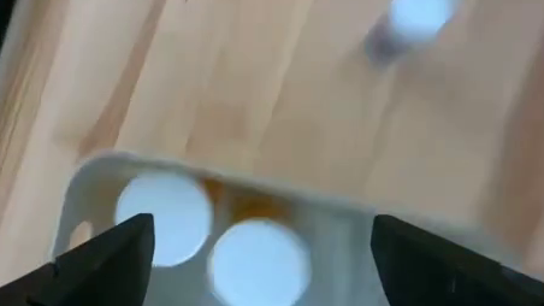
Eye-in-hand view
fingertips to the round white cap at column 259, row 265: 8.3 centimetres
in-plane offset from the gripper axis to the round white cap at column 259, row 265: 0.1 centimetres to the right and 5.4 centimetres down
